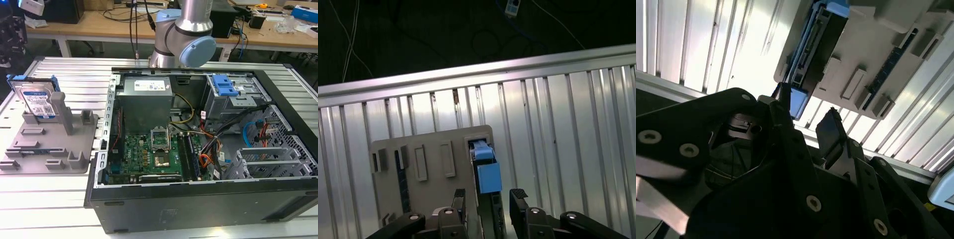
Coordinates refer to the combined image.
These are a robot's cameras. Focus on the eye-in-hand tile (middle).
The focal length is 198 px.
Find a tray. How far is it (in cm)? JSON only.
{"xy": [428, 150], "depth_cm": 33.2}
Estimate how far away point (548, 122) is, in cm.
34.6
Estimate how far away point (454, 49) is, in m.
1.188
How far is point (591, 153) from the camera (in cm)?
34.6
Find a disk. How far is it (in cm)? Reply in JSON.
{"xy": [484, 172], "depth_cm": 18.3}
